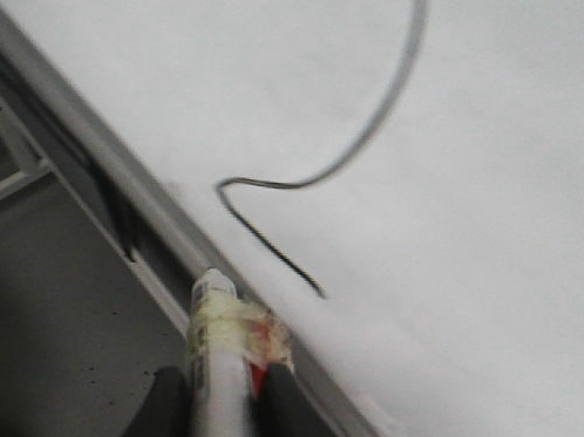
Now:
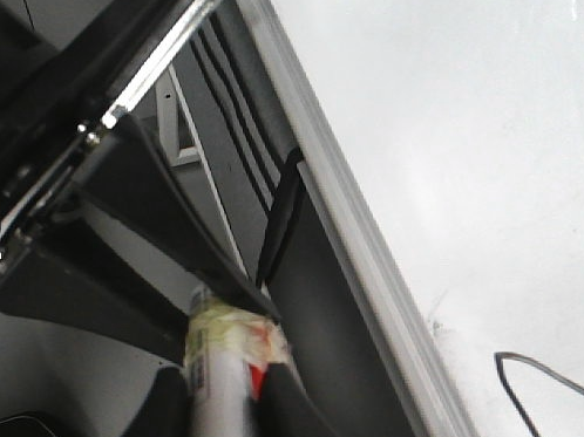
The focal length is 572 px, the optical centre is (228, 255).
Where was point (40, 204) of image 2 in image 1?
moved
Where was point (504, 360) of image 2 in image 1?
[224, 189]
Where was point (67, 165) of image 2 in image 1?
moved
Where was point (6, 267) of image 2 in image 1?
moved
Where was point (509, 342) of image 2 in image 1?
[221, 172]
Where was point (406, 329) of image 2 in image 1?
[152, 200]
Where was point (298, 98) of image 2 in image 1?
[10, 29]
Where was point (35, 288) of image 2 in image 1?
moved
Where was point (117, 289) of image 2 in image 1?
moved
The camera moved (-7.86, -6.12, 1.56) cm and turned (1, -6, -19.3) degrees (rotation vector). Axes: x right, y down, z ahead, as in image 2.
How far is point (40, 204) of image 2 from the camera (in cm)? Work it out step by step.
Same point in image 1: it moved, so can't triangulate
Estimated depth ≈ 14.3 cm
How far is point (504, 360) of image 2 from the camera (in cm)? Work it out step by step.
Same point in image 1: (224, 189)
Lens distortion: small
Corrected for the turn = (224, 189) rotated by (-1, 6, 19.3) degrees = (303, 211)
Shift in x = 303 - 504 = -201 px
Pixels from centre = 303 - 228 = 75 px
Depth = (focal length × move right - pixels from centre × move ahead) / shift = (572 × (-7.86) - 75 × 1.56) / (-201) = (-4495.92 - 117) / (-201) = -4612.92 / (-201) = 22.9 cm
